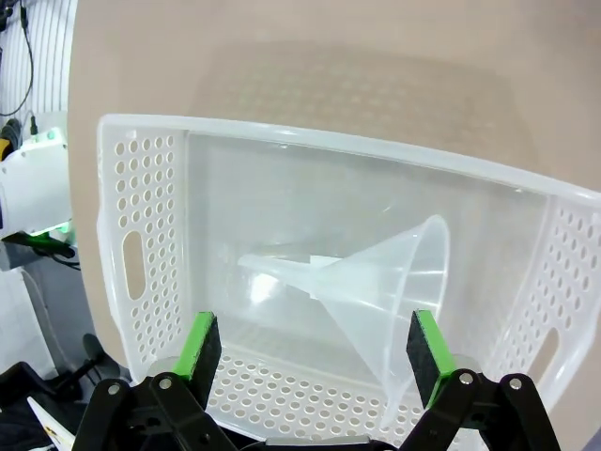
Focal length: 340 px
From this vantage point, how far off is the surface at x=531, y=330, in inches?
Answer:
7.2 in
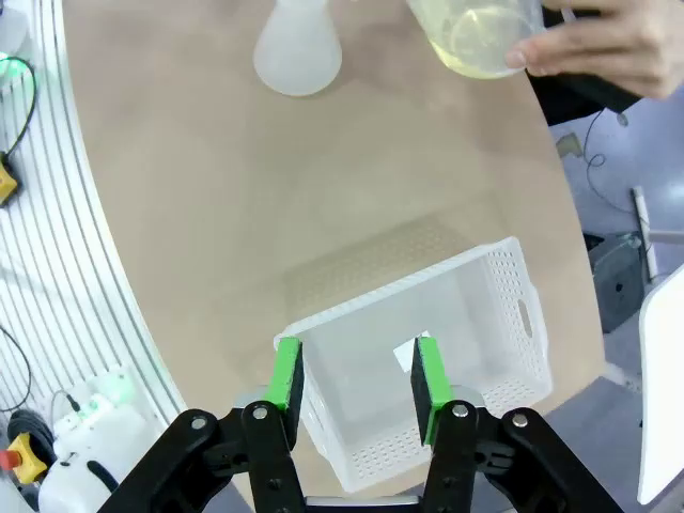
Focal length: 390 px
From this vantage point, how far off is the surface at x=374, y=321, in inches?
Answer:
18.3 in
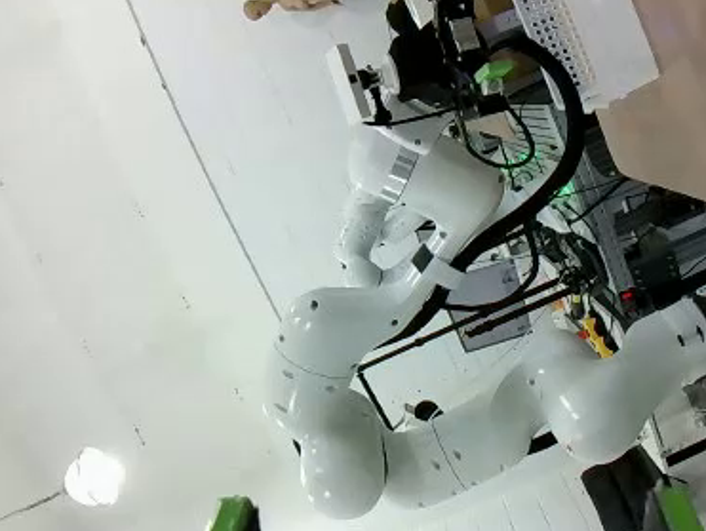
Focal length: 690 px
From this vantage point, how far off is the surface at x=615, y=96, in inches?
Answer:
27.1 in
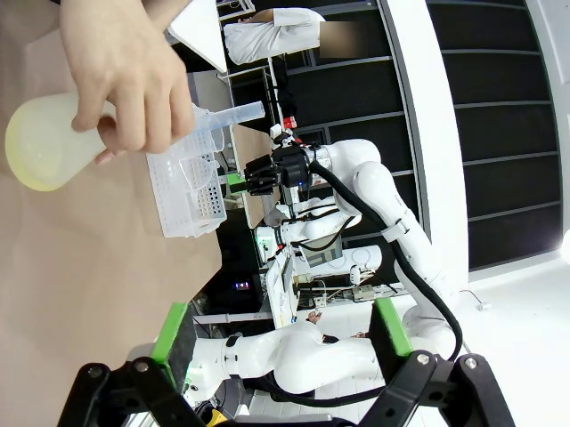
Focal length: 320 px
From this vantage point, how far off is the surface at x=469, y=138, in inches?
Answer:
156.4 in
